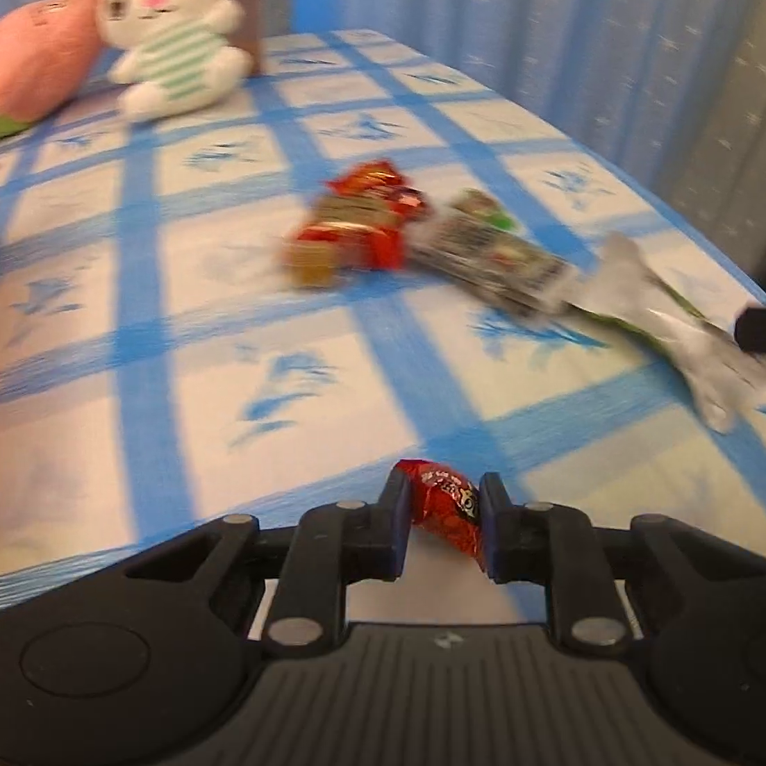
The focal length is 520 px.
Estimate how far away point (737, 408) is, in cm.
22.7
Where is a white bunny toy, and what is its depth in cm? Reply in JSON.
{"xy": [166, 7], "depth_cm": 30.2}
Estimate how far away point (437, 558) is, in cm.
16.8
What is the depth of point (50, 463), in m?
0.164
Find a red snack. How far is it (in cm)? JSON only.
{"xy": [444, 499], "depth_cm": 13.7}
